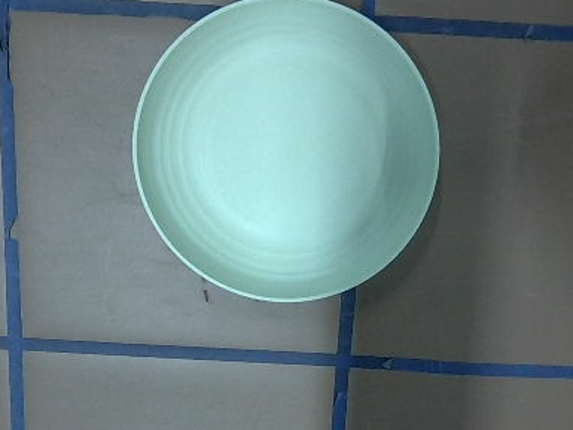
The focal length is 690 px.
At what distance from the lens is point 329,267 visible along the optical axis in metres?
0.48

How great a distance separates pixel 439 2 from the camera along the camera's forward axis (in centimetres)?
45.7

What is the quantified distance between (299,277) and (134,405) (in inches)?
6.40

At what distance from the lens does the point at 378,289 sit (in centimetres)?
49.5

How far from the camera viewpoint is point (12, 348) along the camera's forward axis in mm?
510

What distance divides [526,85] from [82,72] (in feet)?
0.98

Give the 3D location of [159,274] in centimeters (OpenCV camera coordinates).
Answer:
(-9.1, 4.3, 49.6)

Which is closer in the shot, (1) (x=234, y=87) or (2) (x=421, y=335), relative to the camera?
(1) (x=234, y=87)

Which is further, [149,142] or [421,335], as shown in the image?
[421,335]

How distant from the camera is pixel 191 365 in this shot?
1.669 ft

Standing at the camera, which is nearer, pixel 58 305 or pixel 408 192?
pixel 408 192

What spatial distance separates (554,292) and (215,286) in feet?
0.80

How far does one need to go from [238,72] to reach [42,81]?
5.23 inches

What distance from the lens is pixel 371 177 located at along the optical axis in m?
0.47

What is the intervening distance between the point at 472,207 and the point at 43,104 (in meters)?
0.30

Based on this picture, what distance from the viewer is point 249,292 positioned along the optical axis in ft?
1.55

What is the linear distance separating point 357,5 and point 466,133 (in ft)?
0.37

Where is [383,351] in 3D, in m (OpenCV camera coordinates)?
(0.071, 0.101, 0.504)

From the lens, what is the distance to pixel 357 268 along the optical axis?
1.562ft

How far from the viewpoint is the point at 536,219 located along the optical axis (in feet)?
1.58

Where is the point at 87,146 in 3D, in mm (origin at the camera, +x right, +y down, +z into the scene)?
(-137, -47, 480)
